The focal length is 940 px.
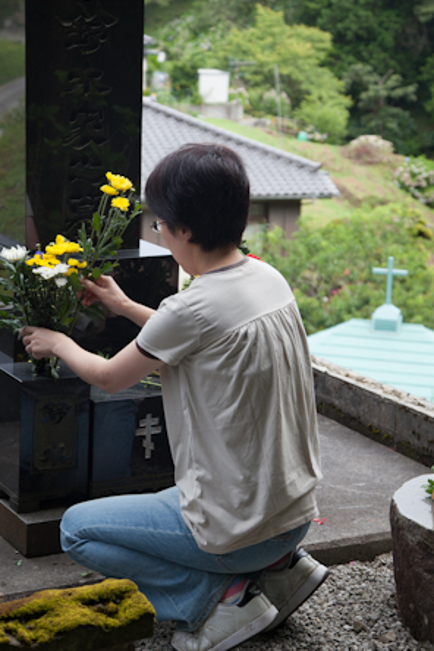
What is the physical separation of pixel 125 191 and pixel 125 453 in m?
0.82

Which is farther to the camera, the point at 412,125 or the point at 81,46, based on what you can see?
the point at 412,125

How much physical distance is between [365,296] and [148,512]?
329 inches

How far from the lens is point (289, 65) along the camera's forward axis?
89.3 ft

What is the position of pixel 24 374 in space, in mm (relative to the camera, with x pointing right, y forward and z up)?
(-567, 2746, -145)

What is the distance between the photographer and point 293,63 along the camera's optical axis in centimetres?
2724

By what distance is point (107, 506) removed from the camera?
7.46ft

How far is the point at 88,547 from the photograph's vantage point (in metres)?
2.27

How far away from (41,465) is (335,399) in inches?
65.8

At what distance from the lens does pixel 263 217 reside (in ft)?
47.2

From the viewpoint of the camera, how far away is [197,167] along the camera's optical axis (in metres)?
2.11

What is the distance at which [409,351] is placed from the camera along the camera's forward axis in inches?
253

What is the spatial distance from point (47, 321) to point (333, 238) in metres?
9.47

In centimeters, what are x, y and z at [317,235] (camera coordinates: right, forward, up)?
(127, 1186, 114)

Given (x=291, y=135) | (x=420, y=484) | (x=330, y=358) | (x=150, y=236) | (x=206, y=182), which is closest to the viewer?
(x=206, y=182)

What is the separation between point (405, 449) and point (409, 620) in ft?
4.38

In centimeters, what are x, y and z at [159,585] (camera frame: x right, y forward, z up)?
(-14, 227, -62)

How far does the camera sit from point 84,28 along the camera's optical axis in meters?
2.84

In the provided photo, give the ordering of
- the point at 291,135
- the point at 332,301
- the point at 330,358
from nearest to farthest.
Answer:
1. the point at 330,358
2. the point at 332,301
3. the point at 291,135

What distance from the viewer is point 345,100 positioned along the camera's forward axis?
27.5 meters

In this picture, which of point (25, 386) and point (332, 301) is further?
point (332, 301)

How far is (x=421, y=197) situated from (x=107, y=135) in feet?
73.4

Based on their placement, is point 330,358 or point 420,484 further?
point 330,358
